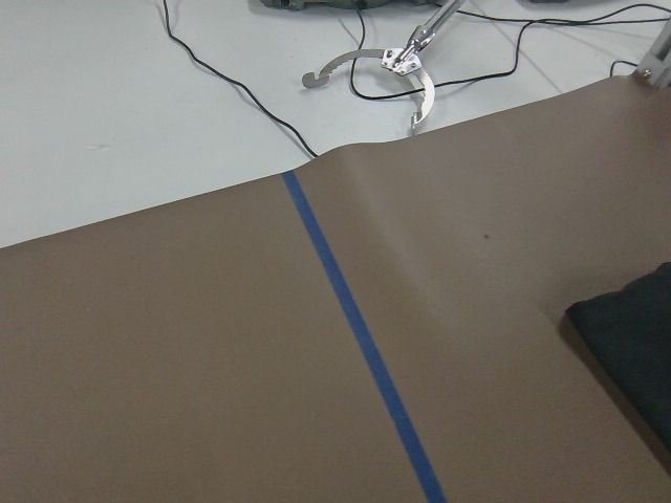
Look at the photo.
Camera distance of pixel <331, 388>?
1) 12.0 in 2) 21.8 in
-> 1
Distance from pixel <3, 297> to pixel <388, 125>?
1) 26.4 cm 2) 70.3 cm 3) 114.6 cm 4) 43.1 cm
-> 4
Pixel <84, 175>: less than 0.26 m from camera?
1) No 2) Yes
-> 1
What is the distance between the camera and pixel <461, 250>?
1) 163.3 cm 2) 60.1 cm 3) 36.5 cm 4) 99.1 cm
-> 3
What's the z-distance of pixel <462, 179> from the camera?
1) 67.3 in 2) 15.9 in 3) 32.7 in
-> 2
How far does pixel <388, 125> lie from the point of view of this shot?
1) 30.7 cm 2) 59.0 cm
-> 2
